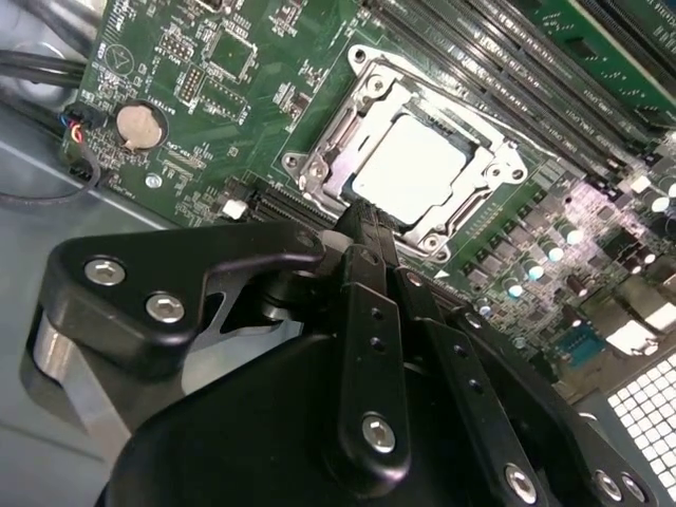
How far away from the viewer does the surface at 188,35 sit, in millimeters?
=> 173 mm
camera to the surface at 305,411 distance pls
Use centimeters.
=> 6.9 cm
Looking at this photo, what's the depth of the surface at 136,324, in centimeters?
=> 6.5 cm
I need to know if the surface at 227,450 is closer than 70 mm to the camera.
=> yep
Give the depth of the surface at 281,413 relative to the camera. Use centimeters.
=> 6.6 cm
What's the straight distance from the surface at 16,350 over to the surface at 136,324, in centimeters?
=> 9.6 cm
